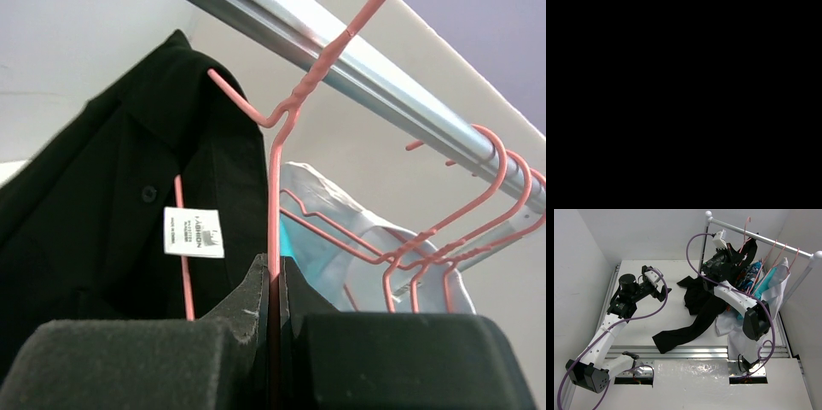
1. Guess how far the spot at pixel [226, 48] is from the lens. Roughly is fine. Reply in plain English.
The camera is 0.65m from the spot at pixel [226, 48].
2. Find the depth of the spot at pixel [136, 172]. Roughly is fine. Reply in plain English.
0.25m, roughly.
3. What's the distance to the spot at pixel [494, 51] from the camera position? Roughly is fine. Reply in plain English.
0.47m, roughly.
